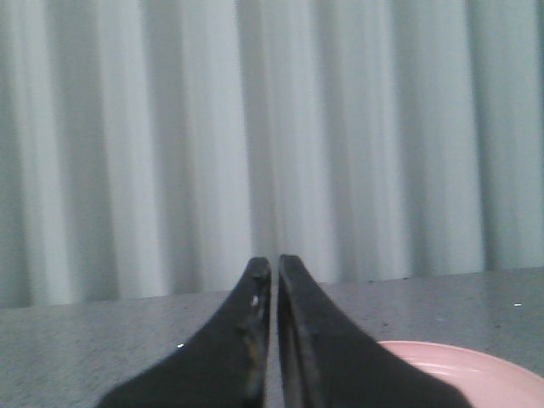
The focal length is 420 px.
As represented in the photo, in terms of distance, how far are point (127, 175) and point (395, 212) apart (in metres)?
0.461

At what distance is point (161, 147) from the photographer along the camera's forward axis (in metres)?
0.682

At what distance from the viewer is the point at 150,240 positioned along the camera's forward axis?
2.260ft

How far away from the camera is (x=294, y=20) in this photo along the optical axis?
0.692 m

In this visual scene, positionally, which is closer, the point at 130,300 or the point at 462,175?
the point at 130,300

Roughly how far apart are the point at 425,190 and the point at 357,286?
0.210 meters

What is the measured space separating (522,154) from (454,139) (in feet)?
0.444

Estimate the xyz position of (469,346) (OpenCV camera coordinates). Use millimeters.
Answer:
(212, 172, 456)

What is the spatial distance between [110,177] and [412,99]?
20.72 inches

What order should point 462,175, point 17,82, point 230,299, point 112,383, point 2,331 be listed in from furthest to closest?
1. point 462,175
2. point 17,82
3. point 2,331
4. point 112,383
5. point 230,299

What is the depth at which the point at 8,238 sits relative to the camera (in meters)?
0.671

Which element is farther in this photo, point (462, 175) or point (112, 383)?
point (462, 175)

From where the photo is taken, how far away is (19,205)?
67.5 centimetres

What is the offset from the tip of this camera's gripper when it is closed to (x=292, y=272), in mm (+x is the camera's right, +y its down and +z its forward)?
(5, -12, -15)

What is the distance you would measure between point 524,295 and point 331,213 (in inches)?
12.03

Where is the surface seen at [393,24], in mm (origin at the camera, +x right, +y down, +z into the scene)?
(201, -270, 699)

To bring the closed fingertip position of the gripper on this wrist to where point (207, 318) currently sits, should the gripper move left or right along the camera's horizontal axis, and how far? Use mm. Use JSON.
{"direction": "left", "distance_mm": 89}

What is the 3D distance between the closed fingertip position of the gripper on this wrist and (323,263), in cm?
63.3

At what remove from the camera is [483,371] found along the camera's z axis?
0.363m

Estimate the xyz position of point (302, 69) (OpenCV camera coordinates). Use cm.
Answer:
(4.9, -19.6, 69.9)

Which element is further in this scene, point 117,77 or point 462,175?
point 462,175

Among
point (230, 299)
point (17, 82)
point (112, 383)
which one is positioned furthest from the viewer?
point (17, 82)

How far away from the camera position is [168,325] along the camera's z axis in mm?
560

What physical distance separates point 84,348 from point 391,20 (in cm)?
65.5

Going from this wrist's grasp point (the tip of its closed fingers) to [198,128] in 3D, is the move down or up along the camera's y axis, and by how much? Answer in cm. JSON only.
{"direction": "up", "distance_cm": 13.0}

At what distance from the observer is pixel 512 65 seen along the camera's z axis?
2.387 ft

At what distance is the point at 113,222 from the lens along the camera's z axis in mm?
696
